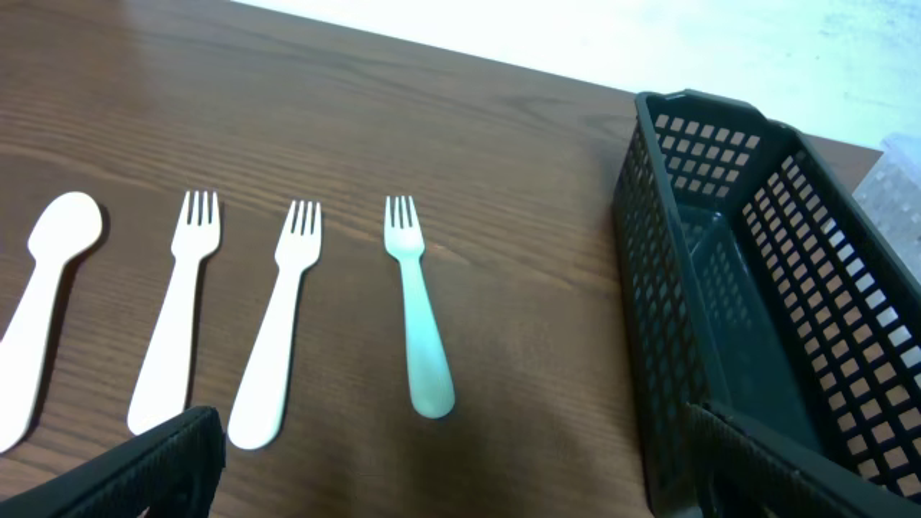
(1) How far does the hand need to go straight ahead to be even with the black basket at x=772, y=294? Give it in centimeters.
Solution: Approx. 20.4 centimeters.
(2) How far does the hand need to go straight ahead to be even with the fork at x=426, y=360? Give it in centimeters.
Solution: Approx. 13.3 centimeters.
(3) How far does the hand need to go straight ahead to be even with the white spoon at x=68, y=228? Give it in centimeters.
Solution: Approx. 18.2 centimeters.
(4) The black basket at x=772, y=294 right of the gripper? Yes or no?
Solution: yes
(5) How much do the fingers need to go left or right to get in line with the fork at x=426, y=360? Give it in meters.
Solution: About 0.020 meters left.
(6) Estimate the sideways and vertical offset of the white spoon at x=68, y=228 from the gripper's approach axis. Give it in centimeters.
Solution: Move 23.3 centimeters left and 3.1 centimeters down.
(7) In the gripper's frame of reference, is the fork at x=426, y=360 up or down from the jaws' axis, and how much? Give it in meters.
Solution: You'd move 0.089 meters down.
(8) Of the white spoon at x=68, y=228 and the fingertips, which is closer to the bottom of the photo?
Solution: The fingertips are closer to the bottom edge than the white spoon at x=68, y=228.
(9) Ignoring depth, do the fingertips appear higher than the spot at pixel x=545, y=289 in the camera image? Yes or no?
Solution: No.
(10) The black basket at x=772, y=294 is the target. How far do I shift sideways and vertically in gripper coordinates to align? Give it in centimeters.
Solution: Go 21.1 centimeters right and 8.8 centimeters down.
